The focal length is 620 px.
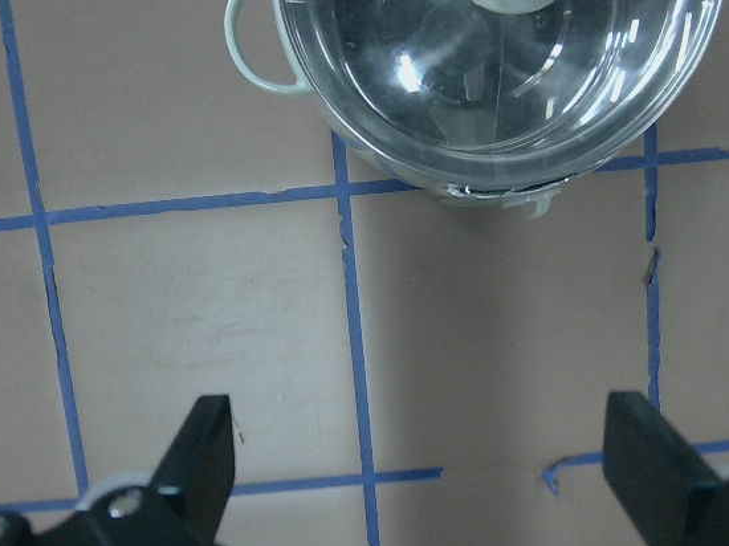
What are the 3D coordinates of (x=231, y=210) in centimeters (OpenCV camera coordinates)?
(-10.6, -5.0, 49.3)

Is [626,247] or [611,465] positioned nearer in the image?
[611,465]

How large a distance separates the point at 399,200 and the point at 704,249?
0.247 meters

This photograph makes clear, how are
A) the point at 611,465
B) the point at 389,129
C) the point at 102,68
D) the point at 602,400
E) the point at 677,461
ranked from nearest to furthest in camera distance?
the point at 677,461 < the point at 611,465 < the point at 389,129 < the point at 102,68 < the point at 602,400

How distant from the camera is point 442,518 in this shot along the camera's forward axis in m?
0.531

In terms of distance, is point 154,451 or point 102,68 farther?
point 154,451

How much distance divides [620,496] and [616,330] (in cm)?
39.6

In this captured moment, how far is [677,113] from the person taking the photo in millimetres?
475

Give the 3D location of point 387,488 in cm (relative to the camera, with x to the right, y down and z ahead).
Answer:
(2.0, 18.2, 52.7)

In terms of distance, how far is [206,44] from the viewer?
0.473 meters

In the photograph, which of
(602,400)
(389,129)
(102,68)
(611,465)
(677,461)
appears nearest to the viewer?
(677,461)

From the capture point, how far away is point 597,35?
1.328 feet

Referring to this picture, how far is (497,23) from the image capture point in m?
0.433

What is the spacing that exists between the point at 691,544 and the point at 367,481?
0.465 m

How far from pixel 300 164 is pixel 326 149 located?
0.024 metres

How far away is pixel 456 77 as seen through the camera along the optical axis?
1.452ft

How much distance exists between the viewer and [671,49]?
34.9 centimetres

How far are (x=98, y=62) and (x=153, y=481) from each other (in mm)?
447

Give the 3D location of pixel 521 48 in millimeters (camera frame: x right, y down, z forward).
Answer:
(111, -159, 435)

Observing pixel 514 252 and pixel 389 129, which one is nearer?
pixel 389 129

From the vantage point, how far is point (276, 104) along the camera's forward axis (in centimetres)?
47.9

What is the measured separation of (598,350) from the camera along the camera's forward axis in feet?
1.659

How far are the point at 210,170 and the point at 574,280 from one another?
30.3cm
